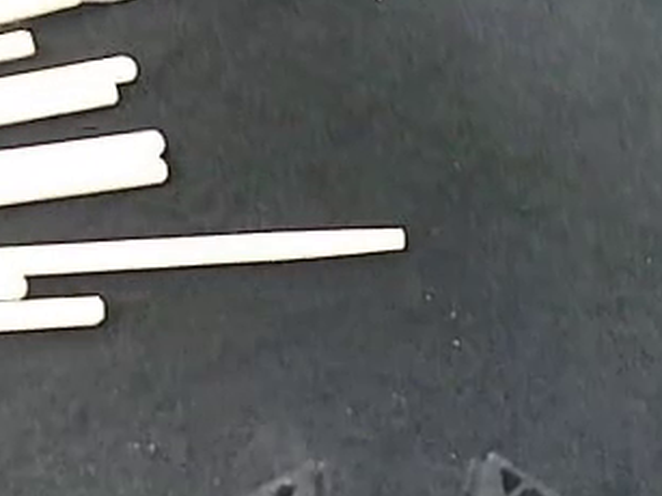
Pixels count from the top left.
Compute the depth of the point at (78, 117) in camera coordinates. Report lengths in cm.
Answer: ~24.7 cm
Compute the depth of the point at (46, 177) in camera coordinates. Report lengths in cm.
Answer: ~23.3 cm
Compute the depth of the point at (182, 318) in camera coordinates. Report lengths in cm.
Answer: ~22.6 cm
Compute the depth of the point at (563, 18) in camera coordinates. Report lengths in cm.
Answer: ~27.1 cm
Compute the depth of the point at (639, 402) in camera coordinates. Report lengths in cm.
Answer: ~22.3 cm
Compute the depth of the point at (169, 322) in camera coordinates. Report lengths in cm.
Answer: ~22.5 cm
